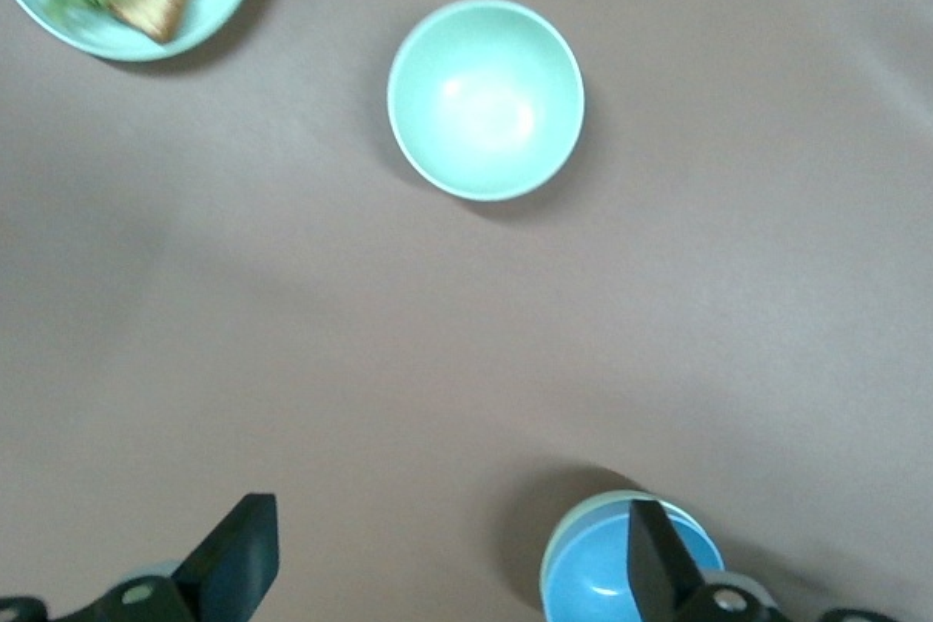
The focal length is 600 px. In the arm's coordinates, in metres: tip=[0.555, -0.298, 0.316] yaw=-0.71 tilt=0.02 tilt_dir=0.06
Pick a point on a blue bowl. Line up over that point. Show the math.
Blue bowl: at (587, 599)
Going straight down, the gripper lands at: (473, 353)
Gap right in the image ≈ 0.087 m
Gap up in the image ≈ -0.195 m
Image right, in the arm's axes = (cos(yaw), sin(yaw)) = (cos(-0.71), sin(-0.71)) = (0.758, -0.652)
Image up, in the arm's axes = (-sin(yaw), cos(yaw)) = (0.652, 0.758)
Move = gap right × image right + gap up × image up = 0.087 × (0.758, -0.652) + (-0.195) × (0.652, 0.758) = (-0.061, -0.205) m
Target = tip + move = (0.555, -0.298) + (-0.061, -0.205) = (0.494, -0.503) m
Length of the move = √((-0.061)² + (-0.205)²) = 0.214 m
Lined up before the move (within 0.02 m)? 0.214 ≥ 0.02, so no
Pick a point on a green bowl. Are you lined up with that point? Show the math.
Green bowl: at (484, 86)
Going straight down, the gripper lands at: (473, 353)
Gap right in the image ≈ 0.013 m
Gap up in the image ≈ 0.206 m
Image right, in the arm's axes = (cos(yaw), sin(yaw)) = (cos(-0.71), sin(-0.71)) = (0.758, -0.652)
Image up, in the arm's axes = (-sin(yaw), cos(yaw)) = (0.652, 0.758)
Move = gap right × image right + gap up × image up = 0.013 × (0.758, -0.652) + 0.206 × (0.652, 0.758) = (0.144, 0.148) m
Target = tip + move = (0.555, -0.298) + (0.144, 0.148) = (0.699, -0.150) m
Length of the move = √(0.144² + 0.148²) = 0.206 m
Lined up (within 0.02 m)? 0.206 ≥ 0.02, so no
